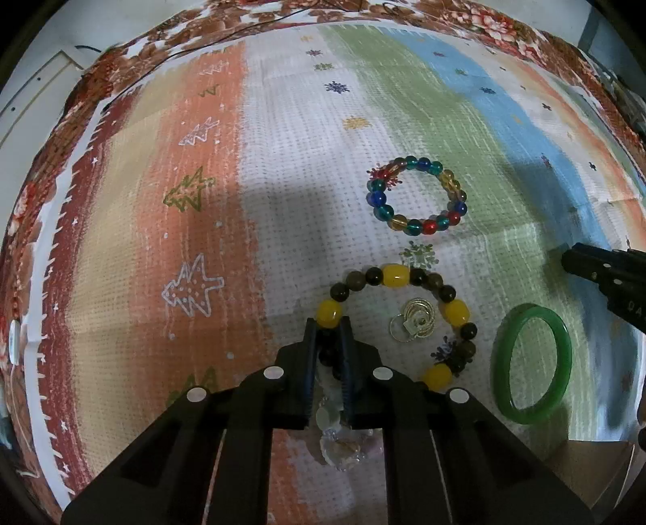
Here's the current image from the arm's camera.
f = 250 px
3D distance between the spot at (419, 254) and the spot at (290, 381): 9.5 centimetres
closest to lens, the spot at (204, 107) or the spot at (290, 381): the spot at (290, 381)
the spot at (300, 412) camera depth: 6.5 centimetres
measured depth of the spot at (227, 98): 19.0 centimetres
